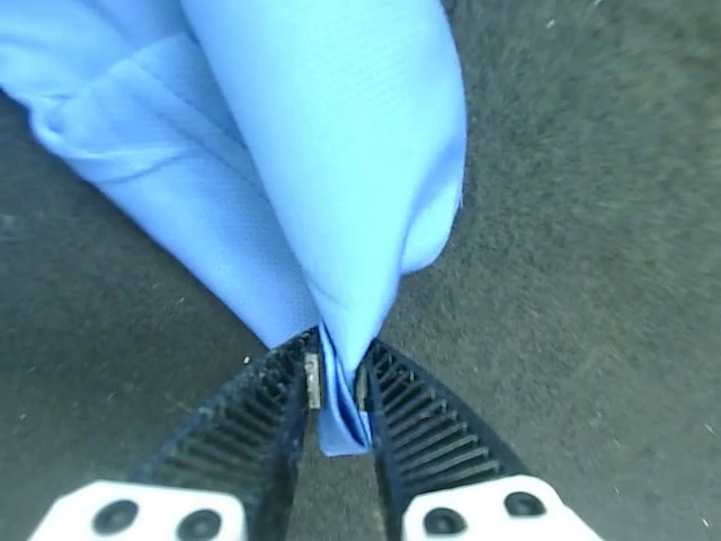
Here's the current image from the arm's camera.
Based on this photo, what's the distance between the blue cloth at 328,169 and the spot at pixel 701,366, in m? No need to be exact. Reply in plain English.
0.13 metres
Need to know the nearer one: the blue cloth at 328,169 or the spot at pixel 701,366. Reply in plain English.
Going with the blue cloth at 328,169.
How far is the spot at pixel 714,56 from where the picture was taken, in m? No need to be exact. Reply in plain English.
0.13 metres from the camera.
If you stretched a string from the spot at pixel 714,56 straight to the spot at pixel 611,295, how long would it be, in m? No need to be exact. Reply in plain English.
That's roughly 0.07 metres.
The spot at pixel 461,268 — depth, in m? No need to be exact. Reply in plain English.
I'd say 0.15 metres.
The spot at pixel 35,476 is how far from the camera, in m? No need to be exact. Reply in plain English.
Maybe 0.18 metres.
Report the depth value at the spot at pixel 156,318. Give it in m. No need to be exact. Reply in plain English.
Looks like 0.15 metres.
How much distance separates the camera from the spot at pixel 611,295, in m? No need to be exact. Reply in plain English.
0.15 metres.
